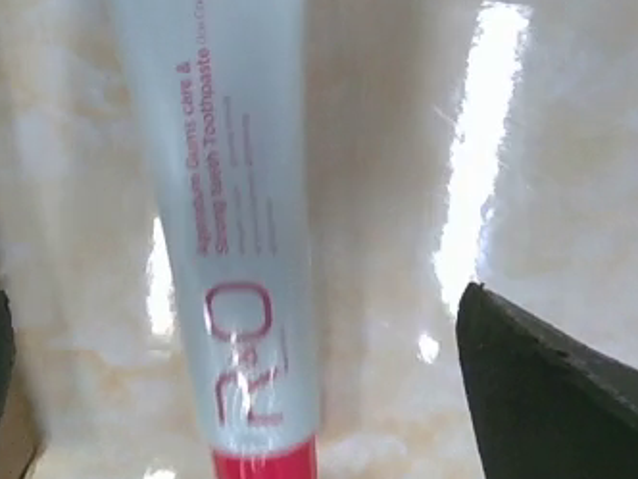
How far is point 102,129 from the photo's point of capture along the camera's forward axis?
18.0 cm

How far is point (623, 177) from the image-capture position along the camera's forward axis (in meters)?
0.189

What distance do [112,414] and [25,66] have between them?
0.325 feet

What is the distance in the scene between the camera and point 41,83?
175 millimetres

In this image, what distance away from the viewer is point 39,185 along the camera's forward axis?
7.27 inches

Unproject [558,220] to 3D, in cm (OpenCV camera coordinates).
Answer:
(5.9, -0.5, 19.2)

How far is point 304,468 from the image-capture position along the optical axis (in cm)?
18.9

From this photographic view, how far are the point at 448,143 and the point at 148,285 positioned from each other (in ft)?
0.277

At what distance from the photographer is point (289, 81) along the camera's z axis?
165mm

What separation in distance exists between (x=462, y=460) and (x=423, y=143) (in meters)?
0.094

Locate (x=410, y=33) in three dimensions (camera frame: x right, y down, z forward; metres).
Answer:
(0.021, -0.047, 0.173)

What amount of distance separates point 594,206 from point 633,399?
0.344 ft

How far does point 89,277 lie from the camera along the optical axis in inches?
7.66

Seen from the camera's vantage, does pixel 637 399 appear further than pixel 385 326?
No

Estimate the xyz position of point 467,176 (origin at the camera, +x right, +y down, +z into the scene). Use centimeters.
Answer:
(3.6, -1.6, 18.7)

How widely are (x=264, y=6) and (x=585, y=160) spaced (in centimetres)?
8.6

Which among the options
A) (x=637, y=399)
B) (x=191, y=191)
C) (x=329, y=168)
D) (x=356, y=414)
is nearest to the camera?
(x=637, y=399)

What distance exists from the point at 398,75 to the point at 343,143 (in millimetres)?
21

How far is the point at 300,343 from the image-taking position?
0.584 ft

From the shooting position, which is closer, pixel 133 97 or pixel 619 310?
pixel 133 97

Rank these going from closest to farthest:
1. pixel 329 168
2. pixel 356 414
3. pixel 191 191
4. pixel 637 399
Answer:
1. pixel 637 399
2. pixel 191 191
3. pixel 329 168
4. pixel 356 414

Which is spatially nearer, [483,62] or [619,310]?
[483,62]

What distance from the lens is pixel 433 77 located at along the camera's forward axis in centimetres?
17.8
